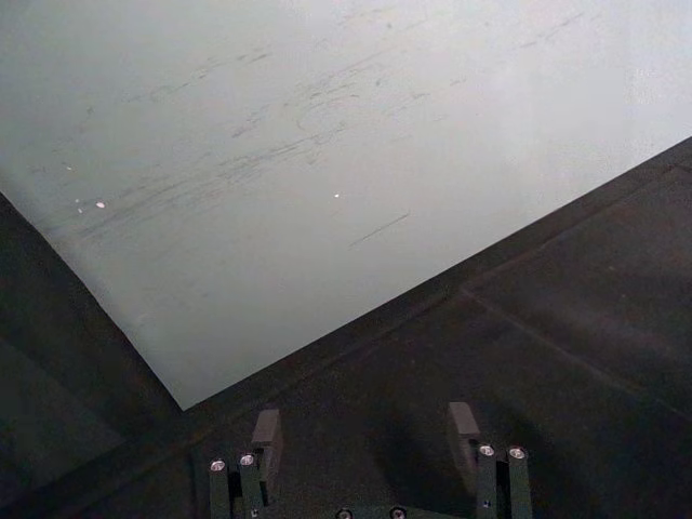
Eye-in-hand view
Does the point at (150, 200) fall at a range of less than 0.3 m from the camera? No
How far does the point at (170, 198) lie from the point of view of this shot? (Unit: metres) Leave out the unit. 0.623
